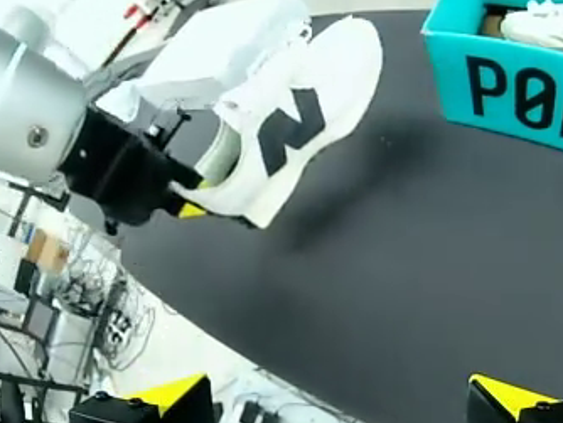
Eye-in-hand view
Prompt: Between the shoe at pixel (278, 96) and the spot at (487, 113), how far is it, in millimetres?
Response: roughly 264mm

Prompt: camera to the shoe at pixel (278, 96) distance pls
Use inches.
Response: roughly 14.3in

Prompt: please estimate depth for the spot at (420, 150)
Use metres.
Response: roughly 0.460m

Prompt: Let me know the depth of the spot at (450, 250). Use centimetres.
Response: roughly 38.1cm

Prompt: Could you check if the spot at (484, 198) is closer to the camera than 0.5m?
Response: yes

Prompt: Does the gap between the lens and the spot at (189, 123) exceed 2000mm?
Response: no

